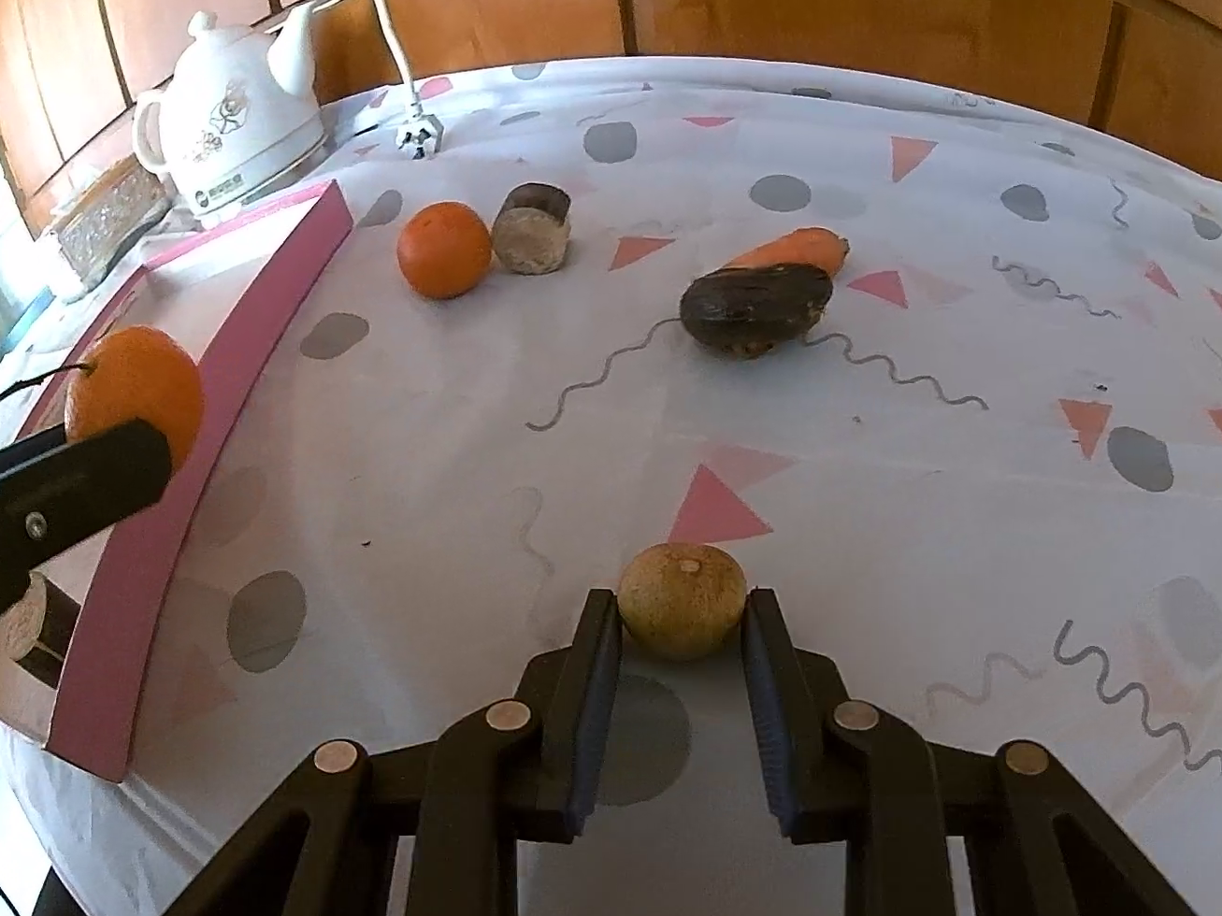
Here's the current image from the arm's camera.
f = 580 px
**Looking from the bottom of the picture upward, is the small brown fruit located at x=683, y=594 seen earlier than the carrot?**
Yes.

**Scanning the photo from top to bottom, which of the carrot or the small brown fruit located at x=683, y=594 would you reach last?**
The small brown fruit.

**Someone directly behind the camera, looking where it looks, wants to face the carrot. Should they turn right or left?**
Right.

